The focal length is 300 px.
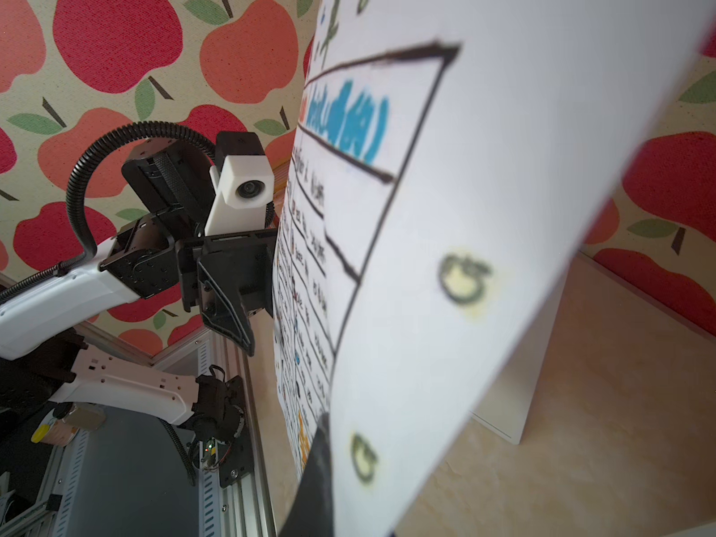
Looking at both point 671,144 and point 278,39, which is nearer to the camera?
point 671,144

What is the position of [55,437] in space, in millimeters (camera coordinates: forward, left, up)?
(718, 781, -407)

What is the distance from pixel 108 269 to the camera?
26.1 centimetres

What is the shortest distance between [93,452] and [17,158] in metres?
0.66

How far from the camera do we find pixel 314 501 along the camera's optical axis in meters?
0.06

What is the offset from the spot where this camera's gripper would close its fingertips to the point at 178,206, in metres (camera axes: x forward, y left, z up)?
(0.153, 0.151, 0.098)

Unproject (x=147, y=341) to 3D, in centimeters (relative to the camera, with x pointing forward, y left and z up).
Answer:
(79.6, 59.3, -19.1)

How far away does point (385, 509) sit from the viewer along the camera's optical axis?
6.3 cm

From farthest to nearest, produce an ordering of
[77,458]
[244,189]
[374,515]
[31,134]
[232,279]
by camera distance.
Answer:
1. [77,458]
2. [31,134]
3. [232,279]
4. [244,189]
5. [374,515]

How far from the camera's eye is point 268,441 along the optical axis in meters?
0.59

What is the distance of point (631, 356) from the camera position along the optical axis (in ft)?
1.63

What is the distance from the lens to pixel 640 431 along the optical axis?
44.4cm

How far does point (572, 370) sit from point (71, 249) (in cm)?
96.9

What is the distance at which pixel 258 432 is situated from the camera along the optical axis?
2.001 feet

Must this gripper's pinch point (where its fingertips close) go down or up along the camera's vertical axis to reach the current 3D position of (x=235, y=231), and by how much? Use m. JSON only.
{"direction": "up", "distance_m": 0.074}

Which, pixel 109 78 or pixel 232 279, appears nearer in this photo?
pixel 232 279

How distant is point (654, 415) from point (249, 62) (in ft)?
2.69

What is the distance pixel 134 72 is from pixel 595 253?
890mm

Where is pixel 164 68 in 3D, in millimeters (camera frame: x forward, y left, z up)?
(490, 343, 329)

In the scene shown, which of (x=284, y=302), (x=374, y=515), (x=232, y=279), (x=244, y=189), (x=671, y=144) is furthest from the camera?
(x=671, y=144)

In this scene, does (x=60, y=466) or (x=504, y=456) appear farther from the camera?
(x=60, y=466)

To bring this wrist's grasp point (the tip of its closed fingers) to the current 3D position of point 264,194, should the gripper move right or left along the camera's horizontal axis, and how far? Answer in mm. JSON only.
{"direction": "left", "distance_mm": 56}

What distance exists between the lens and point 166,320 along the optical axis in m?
0.78

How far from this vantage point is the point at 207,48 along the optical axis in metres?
0.50

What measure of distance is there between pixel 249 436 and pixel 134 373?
0.849ft

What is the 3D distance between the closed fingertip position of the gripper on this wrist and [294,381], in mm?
54

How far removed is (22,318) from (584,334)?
29.52 inches
